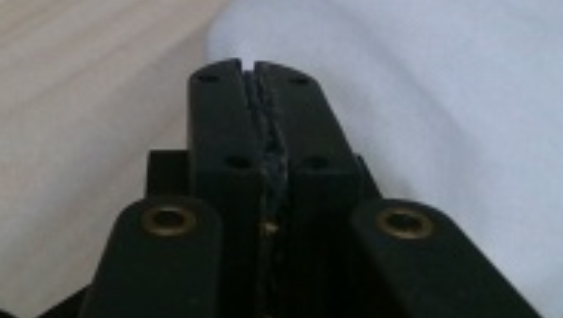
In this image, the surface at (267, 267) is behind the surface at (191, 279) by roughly 0.9 inches.
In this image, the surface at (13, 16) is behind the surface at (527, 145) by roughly 1.2 inches.
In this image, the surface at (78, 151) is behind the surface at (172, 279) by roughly 3.6 inches.
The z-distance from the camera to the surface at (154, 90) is 6.5 inches.
